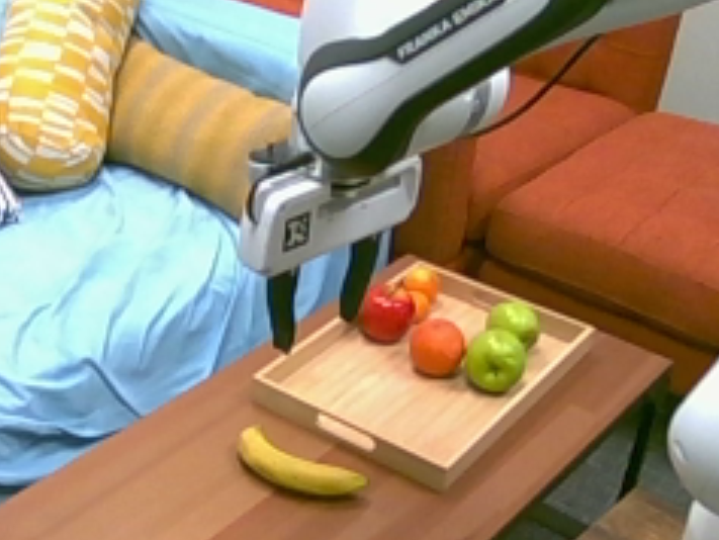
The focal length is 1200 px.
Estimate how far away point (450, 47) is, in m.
0.786
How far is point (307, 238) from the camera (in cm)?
103.1
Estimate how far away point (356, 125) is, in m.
0.843
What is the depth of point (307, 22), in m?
0.949
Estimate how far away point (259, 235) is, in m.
0.998
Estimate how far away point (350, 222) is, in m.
1.062
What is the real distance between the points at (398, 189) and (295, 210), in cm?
13.3
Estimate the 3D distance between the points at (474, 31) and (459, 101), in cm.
11.1
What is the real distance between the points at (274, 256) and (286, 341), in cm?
11.1
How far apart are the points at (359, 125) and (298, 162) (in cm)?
15.8
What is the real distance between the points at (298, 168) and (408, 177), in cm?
13.6
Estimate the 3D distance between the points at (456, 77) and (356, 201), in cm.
26.8
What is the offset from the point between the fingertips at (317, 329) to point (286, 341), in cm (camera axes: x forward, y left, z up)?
-3.8, 3.1, -1.3
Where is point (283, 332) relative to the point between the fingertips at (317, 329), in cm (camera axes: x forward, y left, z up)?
-4.2, 3.4, -0.5
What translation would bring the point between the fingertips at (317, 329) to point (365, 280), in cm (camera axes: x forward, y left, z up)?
-0.4, -4.5, 4.6
